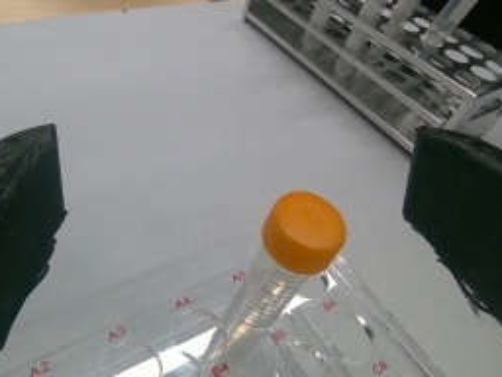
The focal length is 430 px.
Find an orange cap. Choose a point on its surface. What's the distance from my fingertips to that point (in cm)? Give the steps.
Where the fingertips would meet: pixel (227, 148), depth: about 11.2 cm
Orange cap: pixel (304, 228), depth: about 11.3 cm
Ahead = object depth - fingertip depth = 11.3 - 11.2 = 0.1 cm
Right of the fingertips: about 2.1 cm
Down from the fingertips: about 2.1 cm
Total distance = sqrt(ahead^2 + right^2 + down^2) = sqrt(0.1^2 + 2.1^2 + 2.1^2) = 3.0 cm
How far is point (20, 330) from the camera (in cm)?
19.6
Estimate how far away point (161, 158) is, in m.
0.295
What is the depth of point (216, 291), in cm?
15.2
